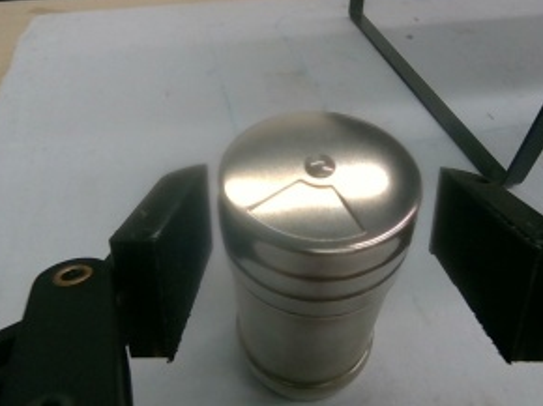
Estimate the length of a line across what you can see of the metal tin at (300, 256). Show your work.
True span ≈ 3.3 cm
Opposite edges: (231, 256), (403, 256)
Apparent span = 403 − 231 = 172 px
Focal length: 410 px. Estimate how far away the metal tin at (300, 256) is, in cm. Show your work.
Distance = focal length × true span ÷ apparent span = 410 × 3.3 ÷ 172 = 7.9 cm
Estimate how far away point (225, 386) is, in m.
0.128
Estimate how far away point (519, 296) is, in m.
0.070
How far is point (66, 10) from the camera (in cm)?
33.6
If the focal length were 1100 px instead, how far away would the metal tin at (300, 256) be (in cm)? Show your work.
Distance = focal length × true span ÷ apparent span = 1100 × 3.3 ÷ 172 = 21.1 cm
